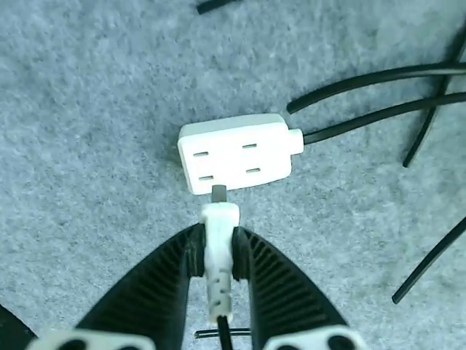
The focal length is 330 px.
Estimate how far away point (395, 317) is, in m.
0.221
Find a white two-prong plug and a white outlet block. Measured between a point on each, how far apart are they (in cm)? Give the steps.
White two-prong plug: at (219, 219), depth ≈ 12.6 cm
White outlet block: at (234, 153), depth ≈ 14.7 cm
Difference in the image plane ≈ 2.7 cm
Depth difference = 14.7 − 12.6 = 2.1 cm
Total distance = √(difference in the image plane² + depth difference²) = √(2.7² + 2.1²) = 3.4 cm
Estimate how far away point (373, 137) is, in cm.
16.4
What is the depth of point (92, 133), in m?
0.167
